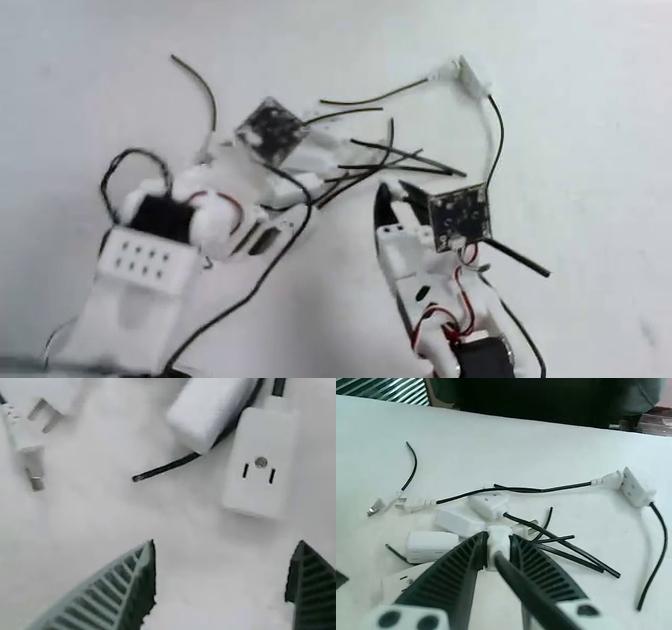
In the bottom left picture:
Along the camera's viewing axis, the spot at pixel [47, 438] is 22.7 cm out.
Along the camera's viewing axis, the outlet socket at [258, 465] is 17.7 cm out.
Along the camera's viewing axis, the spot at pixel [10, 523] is 23.3 cm out.
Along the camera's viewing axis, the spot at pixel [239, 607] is 20.2 cm out.
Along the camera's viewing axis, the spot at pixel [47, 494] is 22.7 cm out.
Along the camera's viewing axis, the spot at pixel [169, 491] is 21.0 cm out.
